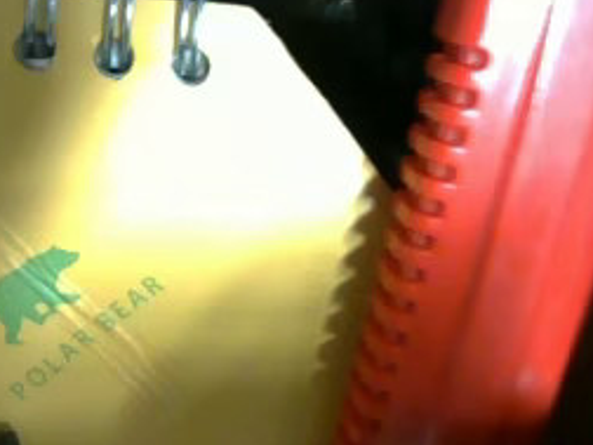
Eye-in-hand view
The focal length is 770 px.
* **depth reading for point <62, 356>:** 9cm.
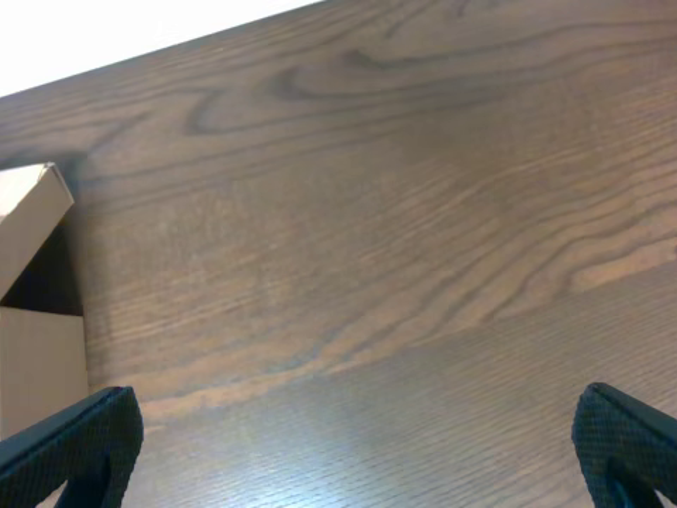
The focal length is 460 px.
* **depth reading for point <464, 213>:** 41cm.
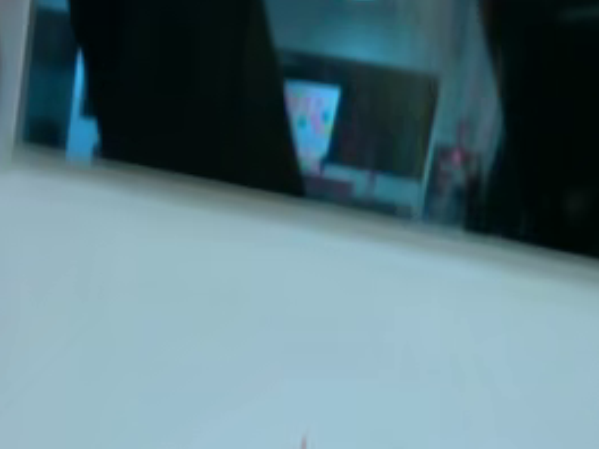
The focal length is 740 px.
* **depth reading for point <495, 218>:** 65cm.
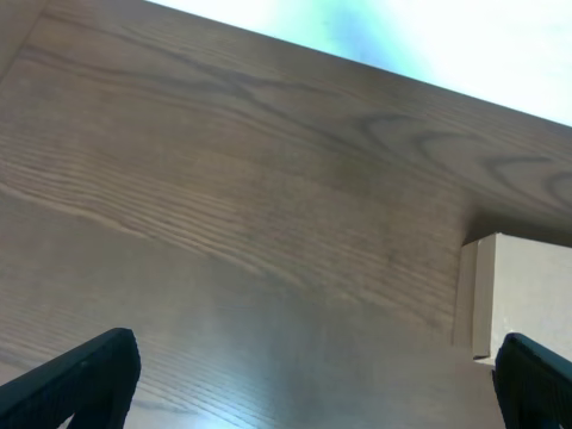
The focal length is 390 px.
* **depth reading for point <297, 244>:** 53cm.
